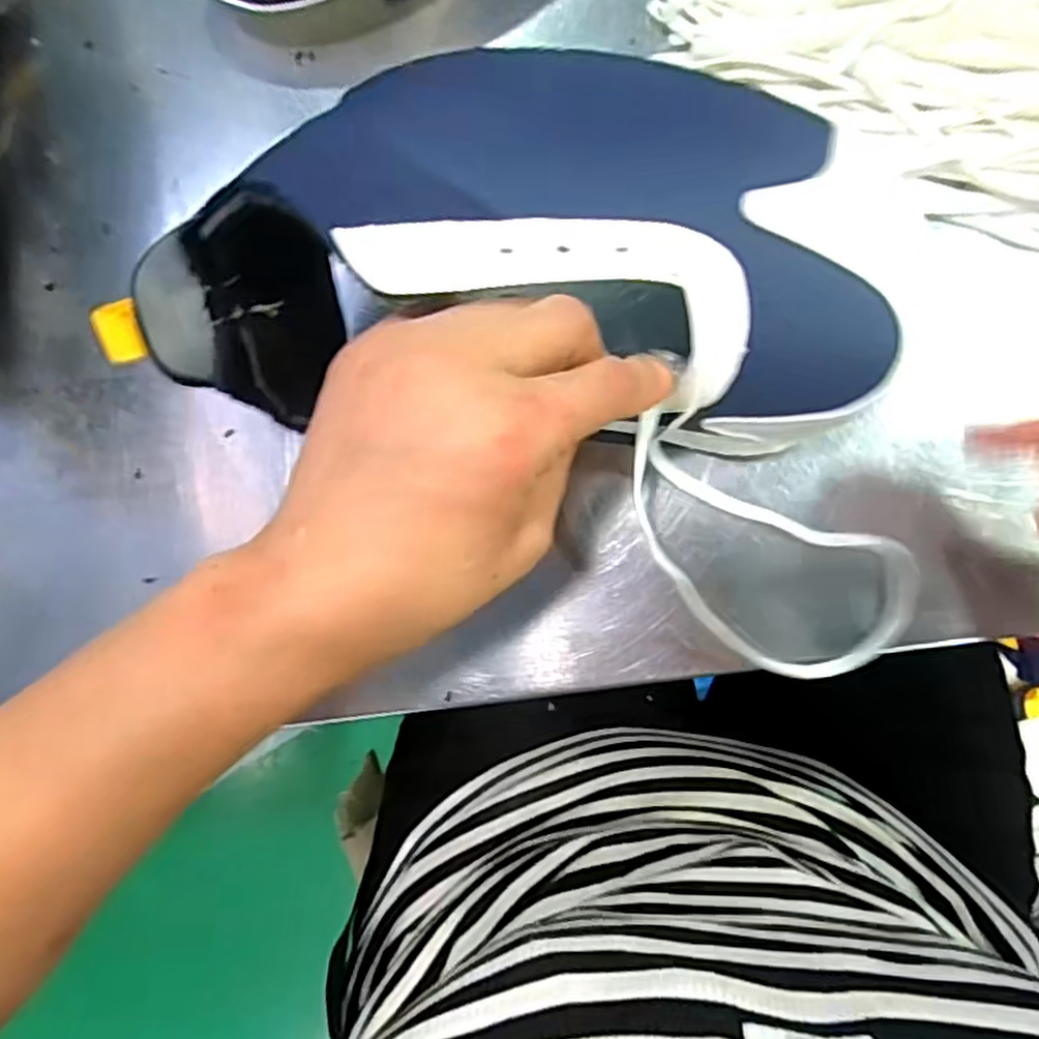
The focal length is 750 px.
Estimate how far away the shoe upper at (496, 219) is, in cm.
24.3
